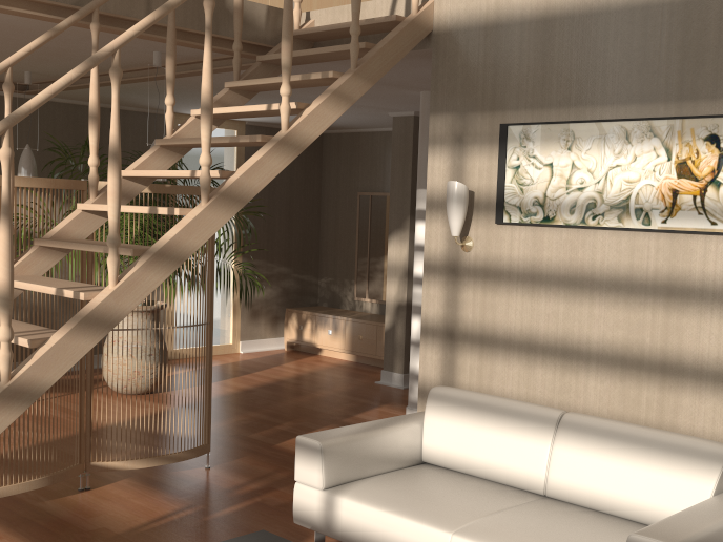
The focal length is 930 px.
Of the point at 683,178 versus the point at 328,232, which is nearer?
the point at 683,178

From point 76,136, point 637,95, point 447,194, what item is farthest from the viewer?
point 76,136

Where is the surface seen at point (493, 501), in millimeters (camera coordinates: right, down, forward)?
(531, 928, 3708)

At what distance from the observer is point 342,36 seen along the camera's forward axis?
5.28 meters

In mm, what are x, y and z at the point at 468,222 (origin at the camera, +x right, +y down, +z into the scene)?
(543, -248, 4716)

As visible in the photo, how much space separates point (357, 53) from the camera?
4517mm

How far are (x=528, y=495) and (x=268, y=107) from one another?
7.11 feet

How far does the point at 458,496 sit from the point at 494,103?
1.95m

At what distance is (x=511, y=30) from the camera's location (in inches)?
177

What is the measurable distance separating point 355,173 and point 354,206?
1.15ft

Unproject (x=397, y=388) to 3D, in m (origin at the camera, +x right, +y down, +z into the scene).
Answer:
(0.32, 1.03, 8.15)

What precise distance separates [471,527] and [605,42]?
221cm

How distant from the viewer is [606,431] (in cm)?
367

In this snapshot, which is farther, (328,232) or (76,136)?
(328,232)

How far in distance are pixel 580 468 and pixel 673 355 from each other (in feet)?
2.20

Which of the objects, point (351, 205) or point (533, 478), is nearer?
point (533, 478)

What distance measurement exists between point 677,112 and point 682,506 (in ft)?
5.37

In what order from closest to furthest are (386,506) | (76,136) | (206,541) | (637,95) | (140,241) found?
(386,506)
(637,95)
(206,541)
(140,241)
(76,136)

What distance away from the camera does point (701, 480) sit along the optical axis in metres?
3.34

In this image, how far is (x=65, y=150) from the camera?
7532 mm

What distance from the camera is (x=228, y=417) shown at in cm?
683

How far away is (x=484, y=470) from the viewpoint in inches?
158

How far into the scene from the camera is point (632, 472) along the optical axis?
3.54 meters
